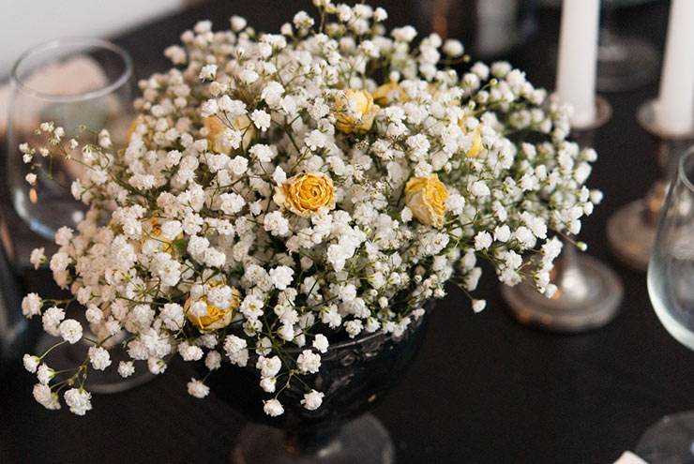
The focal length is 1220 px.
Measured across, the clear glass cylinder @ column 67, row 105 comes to 7.1 centimetres.
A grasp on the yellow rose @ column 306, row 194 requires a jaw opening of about 2.8 centimetres.
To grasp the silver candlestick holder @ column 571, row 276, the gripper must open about 7.2 centimetres.
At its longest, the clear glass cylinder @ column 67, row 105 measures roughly 11.8 centimetres.
